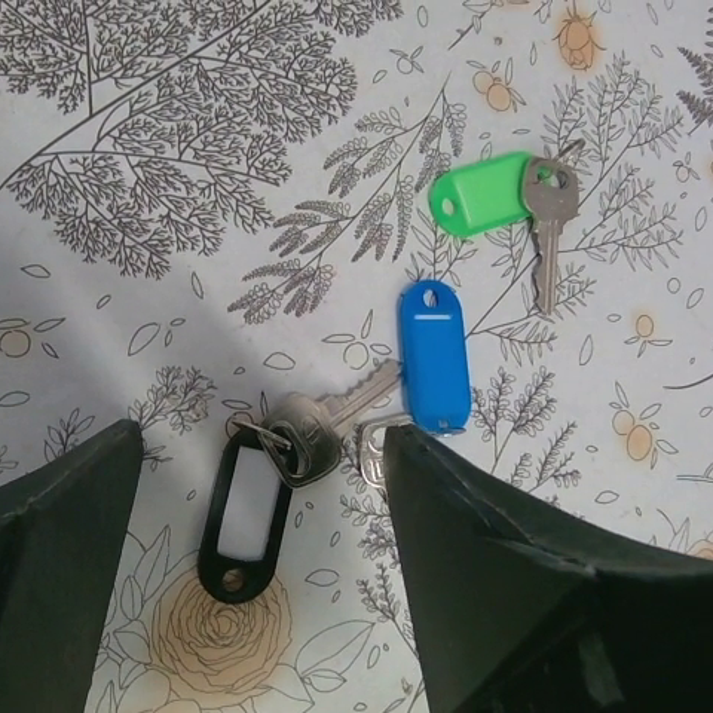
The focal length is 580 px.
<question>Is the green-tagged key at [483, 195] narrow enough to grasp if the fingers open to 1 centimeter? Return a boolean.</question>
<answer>False</answer>
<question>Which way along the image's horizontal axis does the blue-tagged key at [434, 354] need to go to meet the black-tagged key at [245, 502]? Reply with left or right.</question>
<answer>Left.</answer>
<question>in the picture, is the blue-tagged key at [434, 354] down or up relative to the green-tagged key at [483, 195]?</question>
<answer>Down.</answer>
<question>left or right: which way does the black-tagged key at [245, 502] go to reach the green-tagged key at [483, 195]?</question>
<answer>Right.</answer>
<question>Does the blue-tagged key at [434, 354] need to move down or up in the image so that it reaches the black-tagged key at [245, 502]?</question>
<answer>Down.</answer>
